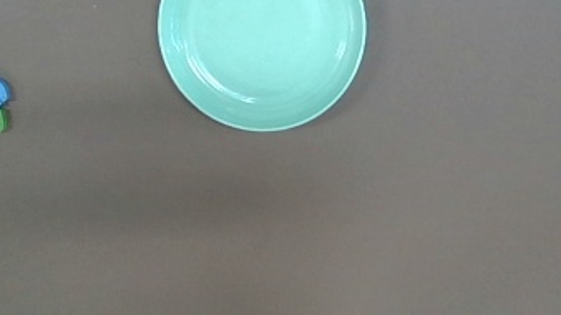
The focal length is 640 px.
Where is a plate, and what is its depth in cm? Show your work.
Pixel: (261, 24)
Opposite edges: (158, 26), (365, 26)
Span in pixels = 365 - 158 = 207 px
True span ≈ 19.8 cm
Depth = focal length * true span / span in pixels = 640 * 19.8 / 207 = 61.2 cm
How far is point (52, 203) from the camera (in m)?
0.681
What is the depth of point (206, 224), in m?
0.681
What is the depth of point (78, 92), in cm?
65.4
